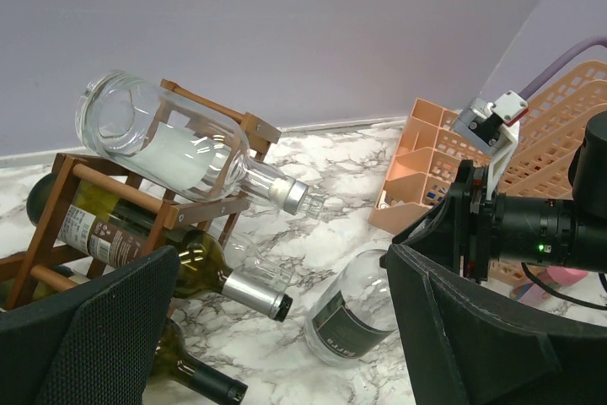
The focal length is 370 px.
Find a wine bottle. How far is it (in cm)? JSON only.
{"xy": [183, 148], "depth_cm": 35.8}
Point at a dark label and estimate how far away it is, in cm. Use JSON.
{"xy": [346, 335], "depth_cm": 42.4}
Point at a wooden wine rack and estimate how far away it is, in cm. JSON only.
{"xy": [26, 266], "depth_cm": 33.3}
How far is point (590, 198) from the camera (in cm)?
25.7
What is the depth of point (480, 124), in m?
0.28
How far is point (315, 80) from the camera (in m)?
0.74
